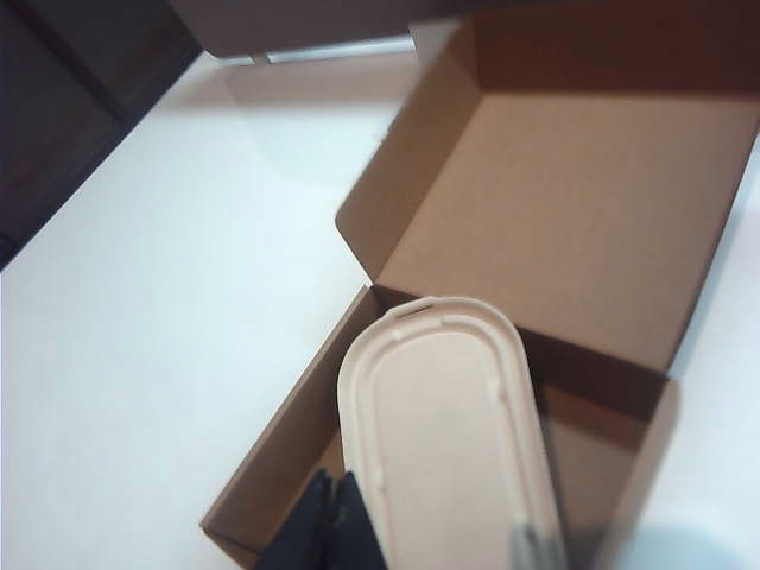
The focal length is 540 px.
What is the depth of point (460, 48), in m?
0.395
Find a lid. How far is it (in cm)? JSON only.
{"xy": [444, 454], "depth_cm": 30.9}
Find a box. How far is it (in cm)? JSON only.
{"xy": [552, 178], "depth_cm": 35.5}
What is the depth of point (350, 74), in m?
0.699
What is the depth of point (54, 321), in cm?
64.8
